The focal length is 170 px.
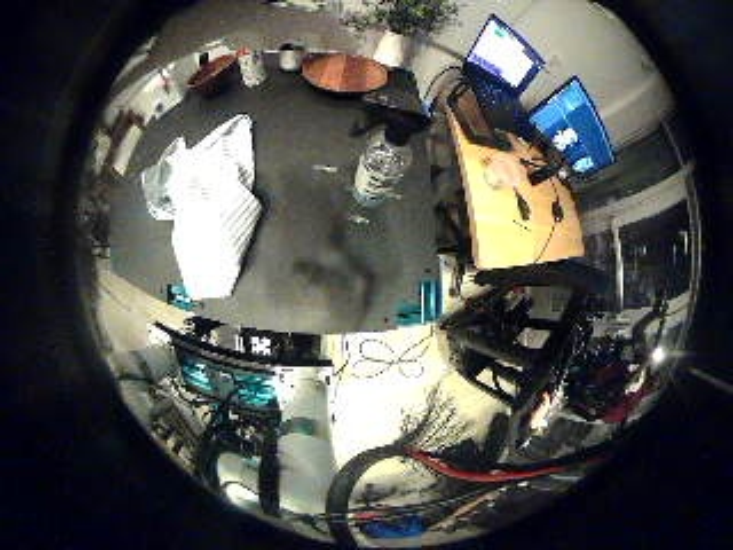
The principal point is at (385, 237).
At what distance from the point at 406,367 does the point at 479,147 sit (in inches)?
55.29

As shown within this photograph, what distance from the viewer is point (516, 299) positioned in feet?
3.817

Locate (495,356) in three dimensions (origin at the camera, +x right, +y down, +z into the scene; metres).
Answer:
(0.505, 0.584, 0.615)

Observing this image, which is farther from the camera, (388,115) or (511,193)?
(511,193)

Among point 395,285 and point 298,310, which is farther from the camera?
point 395,285

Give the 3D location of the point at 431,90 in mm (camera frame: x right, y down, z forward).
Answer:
(213, -713, 690)

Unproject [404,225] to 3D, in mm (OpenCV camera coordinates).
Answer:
(32, -16, 364)

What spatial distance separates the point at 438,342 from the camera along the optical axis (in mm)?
1168

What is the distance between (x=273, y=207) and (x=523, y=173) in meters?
0.925

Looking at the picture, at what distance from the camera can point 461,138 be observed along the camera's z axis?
52.1cm

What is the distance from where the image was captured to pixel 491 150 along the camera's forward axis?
22.58 inches

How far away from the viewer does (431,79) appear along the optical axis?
617 mm

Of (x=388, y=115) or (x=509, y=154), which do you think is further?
(x=509, y=154)

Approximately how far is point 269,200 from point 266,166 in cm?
8.2

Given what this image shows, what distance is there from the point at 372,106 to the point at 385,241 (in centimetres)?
24.5

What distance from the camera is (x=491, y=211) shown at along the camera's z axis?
48.1 centimetres

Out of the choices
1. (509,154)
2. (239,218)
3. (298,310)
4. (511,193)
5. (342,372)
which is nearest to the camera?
(239,218)

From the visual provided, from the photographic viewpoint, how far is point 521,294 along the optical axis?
1211 mm

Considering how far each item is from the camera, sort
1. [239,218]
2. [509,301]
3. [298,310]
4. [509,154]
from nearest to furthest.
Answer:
1. [239,218]
2. [298,310]
3. [509,154]
4. [509,301]

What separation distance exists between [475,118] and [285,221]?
0.785 metres

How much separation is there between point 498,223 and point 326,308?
51.9 centimetres

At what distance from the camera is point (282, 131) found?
32.5cm

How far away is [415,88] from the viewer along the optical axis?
1.677 feet
